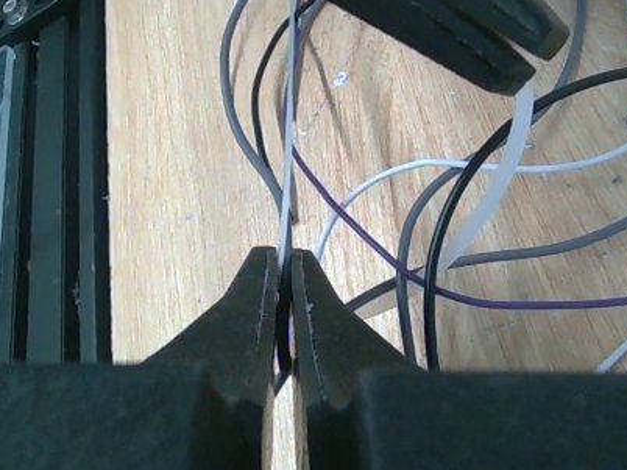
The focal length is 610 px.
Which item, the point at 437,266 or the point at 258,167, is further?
the point at 258,167

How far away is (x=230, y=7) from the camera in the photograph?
0.883 feet

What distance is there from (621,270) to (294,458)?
110 millimetres

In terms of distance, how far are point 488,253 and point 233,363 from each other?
0.396 ft

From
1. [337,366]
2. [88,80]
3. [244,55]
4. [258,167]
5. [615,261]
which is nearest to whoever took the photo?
[337,366]

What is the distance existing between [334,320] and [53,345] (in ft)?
0.618

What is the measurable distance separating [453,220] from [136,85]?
0.168 meters

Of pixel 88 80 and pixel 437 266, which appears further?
pixel 88 80

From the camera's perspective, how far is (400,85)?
0.216 meters

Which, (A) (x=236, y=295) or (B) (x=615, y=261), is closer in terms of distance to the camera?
(A) (x=236, y=295)

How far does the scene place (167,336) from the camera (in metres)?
0.229

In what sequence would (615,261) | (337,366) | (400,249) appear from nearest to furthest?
(337,366) → (615,261) → (400,249)

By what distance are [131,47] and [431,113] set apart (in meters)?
0.162

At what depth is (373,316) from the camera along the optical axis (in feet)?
0.640

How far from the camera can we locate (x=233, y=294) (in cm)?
11.1

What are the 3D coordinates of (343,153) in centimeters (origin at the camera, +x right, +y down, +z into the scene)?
(1.1, -2.9, 21.7)

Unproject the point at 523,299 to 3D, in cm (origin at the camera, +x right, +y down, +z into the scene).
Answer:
(5.9, 1.8, 17.6)

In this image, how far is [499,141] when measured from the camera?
189mm

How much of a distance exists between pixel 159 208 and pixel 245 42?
7.9 centimetres

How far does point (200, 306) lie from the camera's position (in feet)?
0.742

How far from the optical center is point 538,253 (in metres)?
0.177

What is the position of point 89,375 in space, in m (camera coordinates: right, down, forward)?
(-0.012, 0.008, 0.034)

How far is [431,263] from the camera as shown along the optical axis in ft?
0.607
